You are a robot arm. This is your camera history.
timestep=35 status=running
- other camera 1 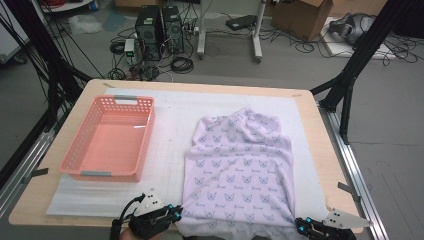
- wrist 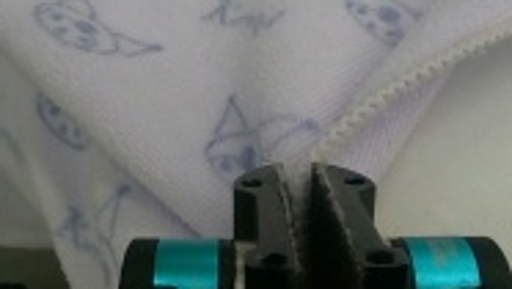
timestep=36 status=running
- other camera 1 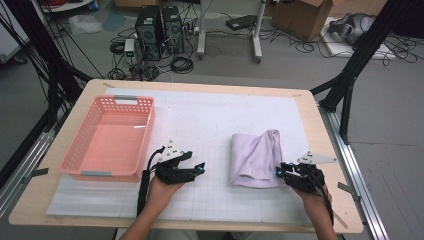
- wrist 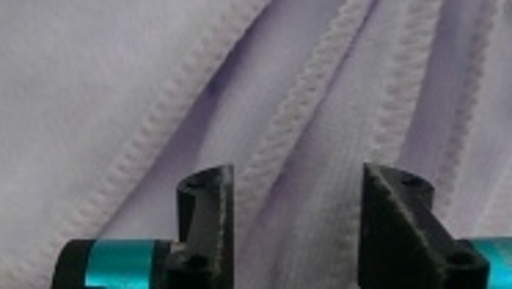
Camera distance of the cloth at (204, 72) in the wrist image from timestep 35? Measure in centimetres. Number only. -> 12.7
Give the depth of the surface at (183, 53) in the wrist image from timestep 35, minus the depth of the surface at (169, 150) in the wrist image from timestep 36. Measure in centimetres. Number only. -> -3.2
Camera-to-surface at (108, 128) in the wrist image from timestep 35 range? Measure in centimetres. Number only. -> 11.6
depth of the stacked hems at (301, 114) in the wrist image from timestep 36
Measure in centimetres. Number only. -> 13.9
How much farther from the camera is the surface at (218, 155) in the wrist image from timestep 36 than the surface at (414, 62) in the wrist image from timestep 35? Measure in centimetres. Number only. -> 4.1
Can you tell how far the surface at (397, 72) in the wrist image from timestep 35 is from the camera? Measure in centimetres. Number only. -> 11.2
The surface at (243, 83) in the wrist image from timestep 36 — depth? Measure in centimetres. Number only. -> 16.5
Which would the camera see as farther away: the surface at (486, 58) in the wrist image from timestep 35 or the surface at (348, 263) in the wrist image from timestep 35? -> surface at (486, 58) in the wrist image from timestep 35
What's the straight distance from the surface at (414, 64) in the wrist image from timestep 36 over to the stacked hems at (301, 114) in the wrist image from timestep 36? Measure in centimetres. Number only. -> 2.7
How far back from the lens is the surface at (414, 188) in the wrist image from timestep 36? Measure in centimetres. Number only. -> 9.4
